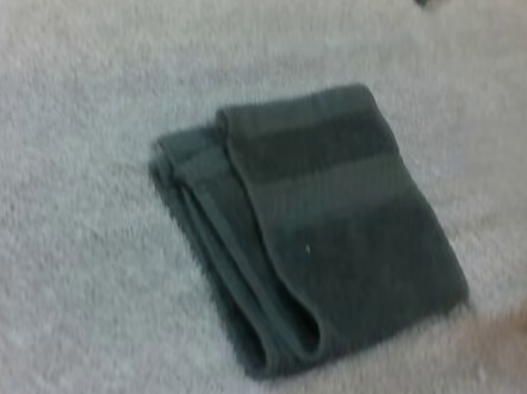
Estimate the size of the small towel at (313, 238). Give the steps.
Actual size: about 14.7 cm
Opposite edges: (250, 106), (365, 346)
Size in pixels = sqrt((365 - 250)^2 + (346 - 106)^2) = 266 px
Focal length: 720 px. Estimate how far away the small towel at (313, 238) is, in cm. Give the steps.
Depth = focal length * actual size / size in pixels = 720 * 14.7 / 266 = 39.8 cm
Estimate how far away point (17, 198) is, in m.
0.33
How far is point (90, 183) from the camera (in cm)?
34.7
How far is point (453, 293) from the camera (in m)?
0.43
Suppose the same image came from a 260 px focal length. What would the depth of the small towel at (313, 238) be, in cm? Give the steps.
Depth = focal length * actual size / size in pixels = 260 * 14.7 / 266 = 14.4 cm
